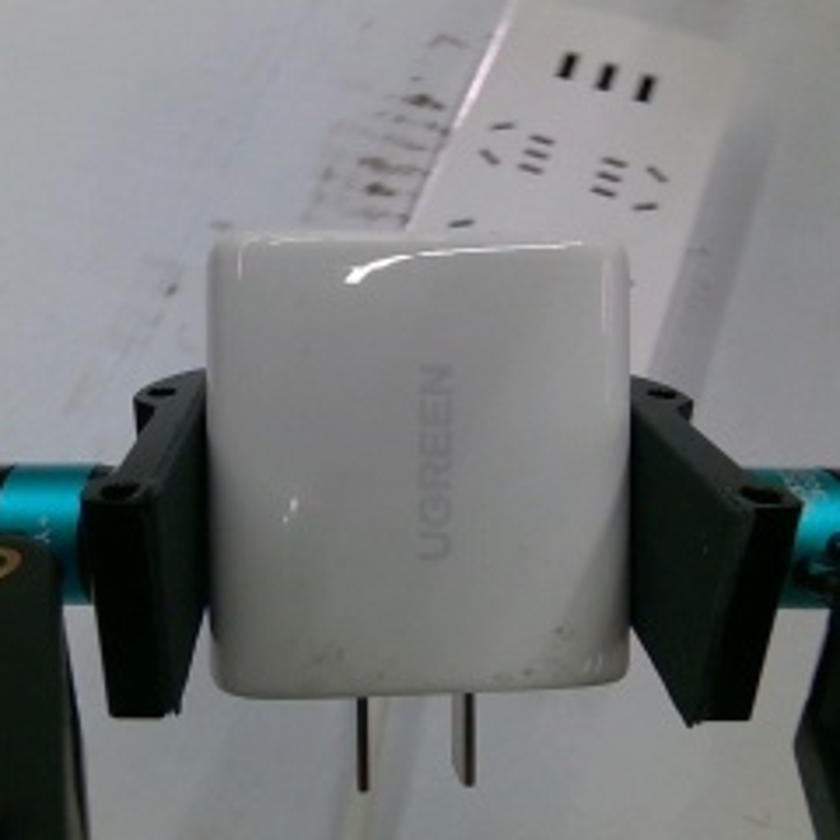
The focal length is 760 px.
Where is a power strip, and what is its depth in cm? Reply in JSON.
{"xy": [575, 159], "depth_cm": 25.6}
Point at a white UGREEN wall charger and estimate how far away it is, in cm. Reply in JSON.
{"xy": [421, 355], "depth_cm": 8.7}
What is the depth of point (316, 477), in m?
0.086
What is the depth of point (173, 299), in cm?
27.7
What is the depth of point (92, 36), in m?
0.321
